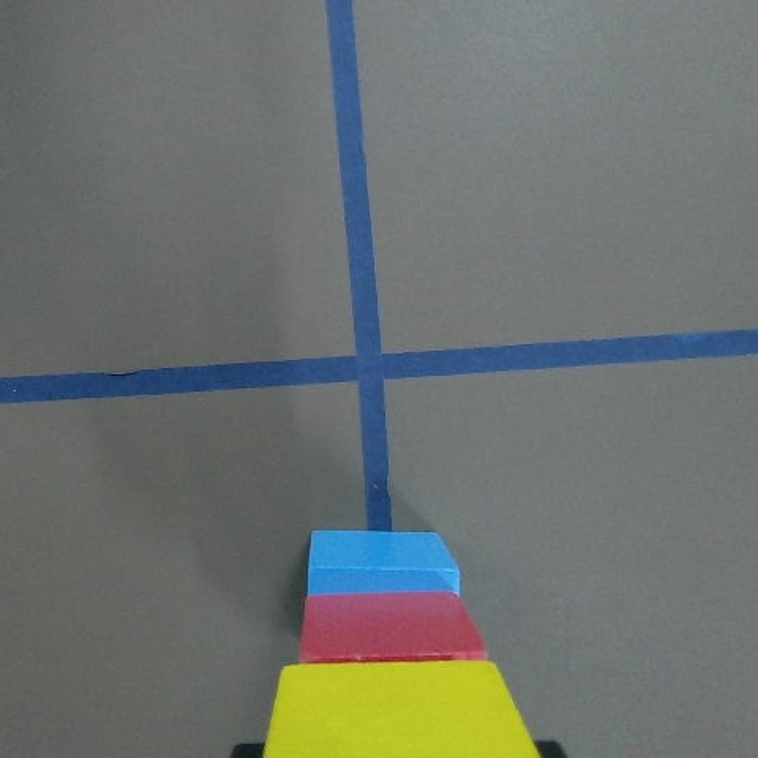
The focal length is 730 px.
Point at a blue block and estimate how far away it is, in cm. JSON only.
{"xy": [349, 561], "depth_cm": 24.8}
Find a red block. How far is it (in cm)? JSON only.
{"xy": [384, 624], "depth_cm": 21.3}
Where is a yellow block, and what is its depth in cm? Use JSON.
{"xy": [441, 709], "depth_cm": 15.0}
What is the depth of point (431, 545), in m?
0.268
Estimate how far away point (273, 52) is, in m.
0.281
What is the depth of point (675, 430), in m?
0.292
